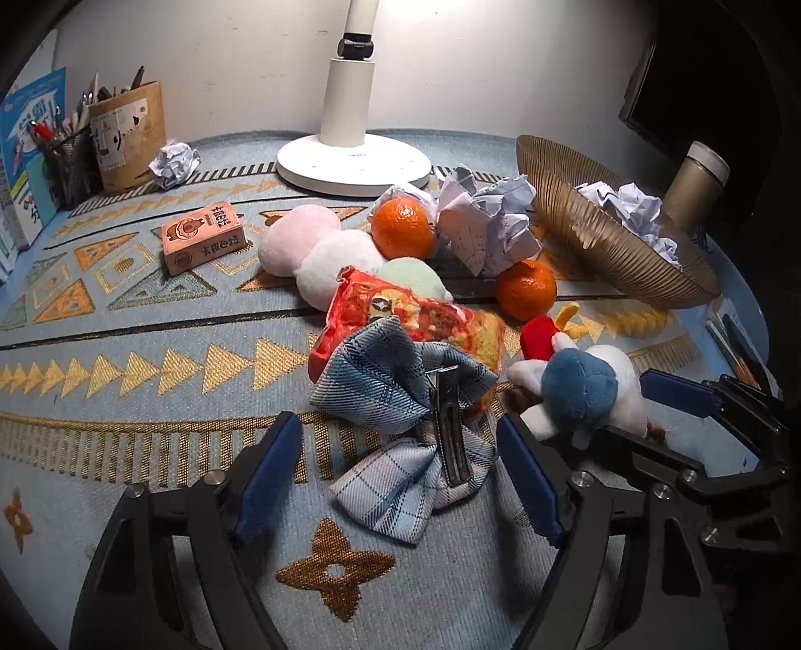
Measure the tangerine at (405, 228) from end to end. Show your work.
Physical size: about 3.2 cm
Opposite edges: (371, 228), (431, 228)
Size in the image = 431 - 371 = 60 px
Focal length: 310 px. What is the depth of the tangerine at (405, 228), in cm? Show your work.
Depth = focal length * physical size / size in the image = 310 * 3.2 / 60 = 16.5 cm
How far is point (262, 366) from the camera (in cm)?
13.4
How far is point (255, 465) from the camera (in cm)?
7.5
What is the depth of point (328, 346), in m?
0.11
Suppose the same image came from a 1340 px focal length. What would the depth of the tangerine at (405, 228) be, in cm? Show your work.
Depth = focal length * physical size / size in the image = 1340 * 3.2 / 60 = 71.5 cm
